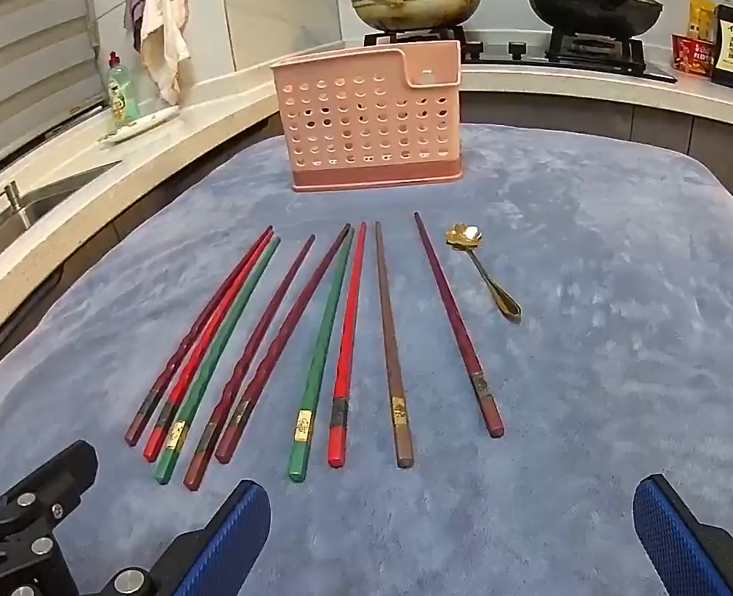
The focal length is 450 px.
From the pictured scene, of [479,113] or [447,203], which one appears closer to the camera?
[447,203]

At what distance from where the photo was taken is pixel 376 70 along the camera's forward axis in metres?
0.39

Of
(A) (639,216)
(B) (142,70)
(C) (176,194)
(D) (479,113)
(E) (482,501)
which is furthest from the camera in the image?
(B) (142,70)

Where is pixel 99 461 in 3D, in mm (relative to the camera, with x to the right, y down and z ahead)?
(-172, 92, 232)

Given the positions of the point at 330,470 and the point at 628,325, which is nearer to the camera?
the point at 330,470

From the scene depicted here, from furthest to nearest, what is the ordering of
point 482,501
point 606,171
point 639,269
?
point 606,171 → point 639,269 → point 482,501

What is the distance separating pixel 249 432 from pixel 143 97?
1.12 meters

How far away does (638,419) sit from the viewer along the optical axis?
19.2 cm

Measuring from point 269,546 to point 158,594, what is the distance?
0.12 meters

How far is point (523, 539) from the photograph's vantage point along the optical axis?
0.521 feet

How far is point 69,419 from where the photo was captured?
26.5cm

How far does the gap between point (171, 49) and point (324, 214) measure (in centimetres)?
77.6

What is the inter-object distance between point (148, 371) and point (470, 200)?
31.1 centimetres

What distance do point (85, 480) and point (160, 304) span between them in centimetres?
23.0

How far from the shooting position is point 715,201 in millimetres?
369

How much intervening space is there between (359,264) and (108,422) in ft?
0.70

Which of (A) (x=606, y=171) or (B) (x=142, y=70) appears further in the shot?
(B) (x=142, y=70)

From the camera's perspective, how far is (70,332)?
1.160ft

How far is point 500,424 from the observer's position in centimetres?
20.5

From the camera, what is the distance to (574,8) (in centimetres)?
74.2

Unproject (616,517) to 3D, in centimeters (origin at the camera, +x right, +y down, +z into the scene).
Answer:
(10.6, 9.4, 15.5)

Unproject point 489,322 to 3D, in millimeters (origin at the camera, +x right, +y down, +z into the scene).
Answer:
(76, 15, 270)

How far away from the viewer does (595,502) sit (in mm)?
164
